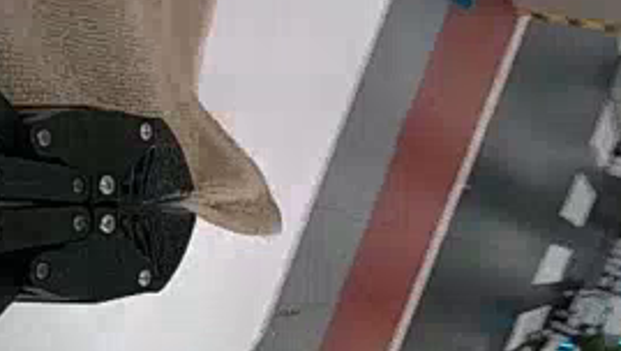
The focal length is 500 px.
Looking through the camera, point <125, 326> is about 0.32 meters away.
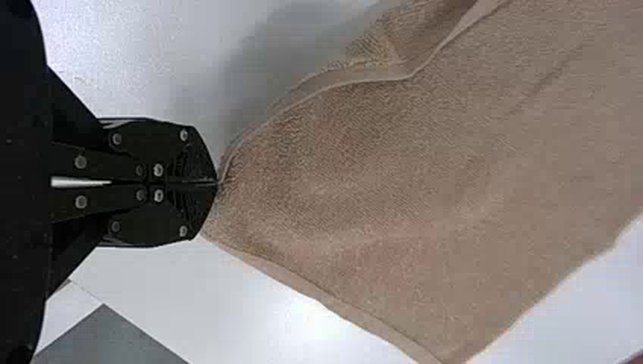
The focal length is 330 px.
Looking through the camera, point <508, 203> is about 0.27 meters away.
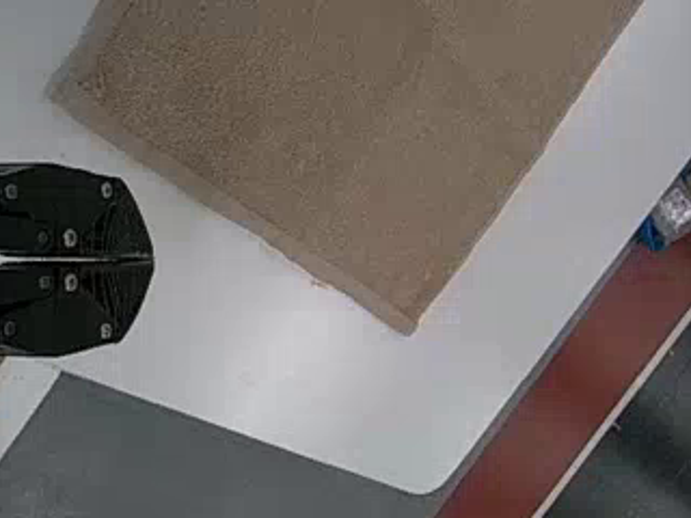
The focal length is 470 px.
Looking through the camera, point <568, 415> is about 2.48 meters away.
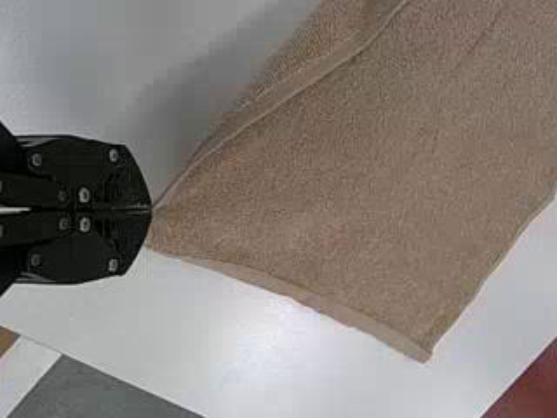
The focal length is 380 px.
Looking through the camera, point <432, 366> is about 0.40 meters away.
